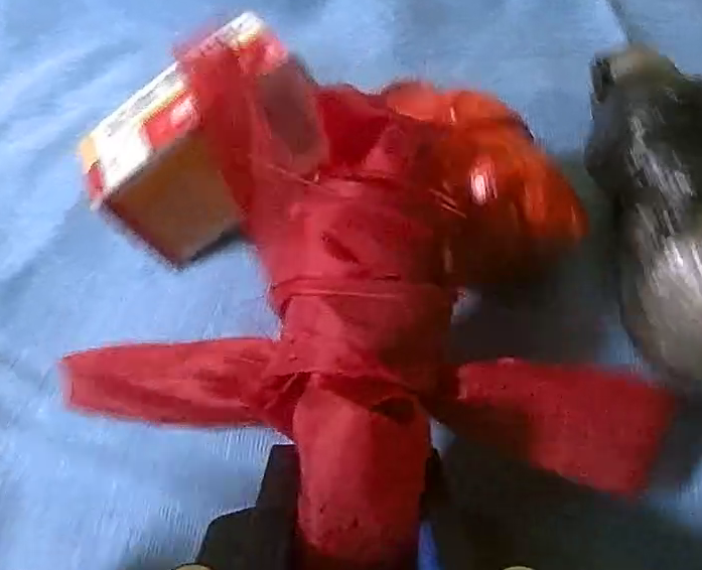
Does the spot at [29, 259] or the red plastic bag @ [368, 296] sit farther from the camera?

The spot at [29, 259]

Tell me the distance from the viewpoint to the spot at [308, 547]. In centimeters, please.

Around 9.1 cm

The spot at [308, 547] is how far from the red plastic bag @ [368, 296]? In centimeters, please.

Around 4.7 cm

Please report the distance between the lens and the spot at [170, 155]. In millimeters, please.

Around 187 mm

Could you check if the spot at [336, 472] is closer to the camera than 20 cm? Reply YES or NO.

YES

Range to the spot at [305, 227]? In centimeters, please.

Around 12.3 cm

